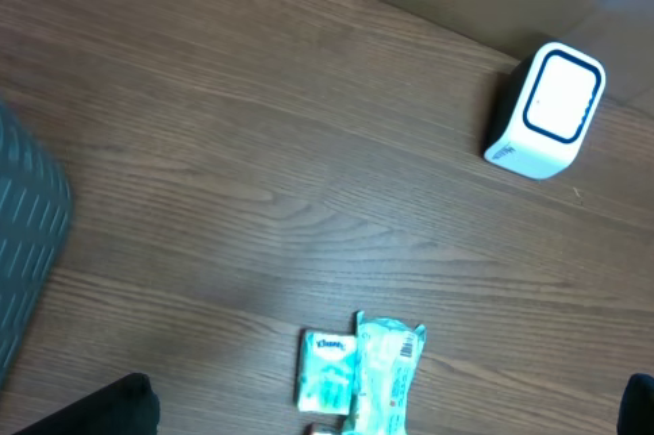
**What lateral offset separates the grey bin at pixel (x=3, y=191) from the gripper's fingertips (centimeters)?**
21.8 to the left

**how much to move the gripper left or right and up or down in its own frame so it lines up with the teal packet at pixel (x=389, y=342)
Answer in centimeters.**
2.1 to the right, 21.2 down

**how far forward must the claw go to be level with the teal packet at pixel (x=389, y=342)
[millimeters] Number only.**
284

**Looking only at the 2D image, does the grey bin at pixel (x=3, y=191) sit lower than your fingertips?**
no

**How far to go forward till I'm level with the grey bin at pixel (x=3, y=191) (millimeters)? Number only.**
175

